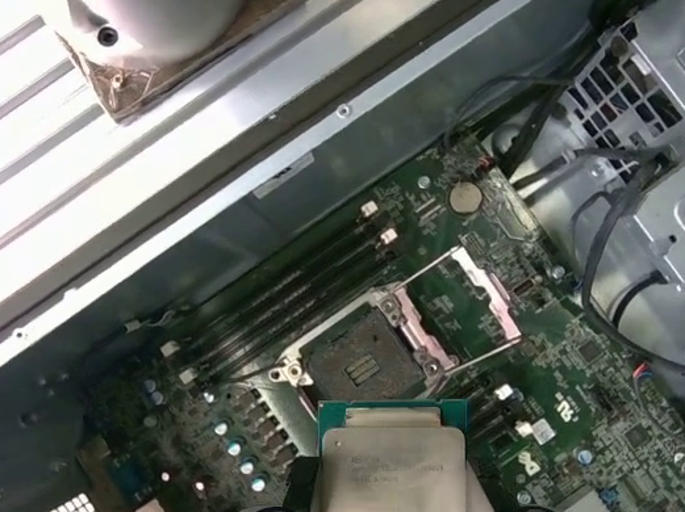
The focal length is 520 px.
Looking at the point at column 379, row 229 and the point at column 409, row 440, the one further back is the point at column 379, row 229.
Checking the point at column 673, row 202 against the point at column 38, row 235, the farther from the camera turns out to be the point at column 38, row 235.
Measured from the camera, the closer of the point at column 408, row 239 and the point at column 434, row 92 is the point at column 434, row 92.
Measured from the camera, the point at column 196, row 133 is 36.9 cm away.
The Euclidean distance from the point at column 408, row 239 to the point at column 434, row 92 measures 10.4 cm.
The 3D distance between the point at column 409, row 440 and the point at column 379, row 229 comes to 17.9 cm.
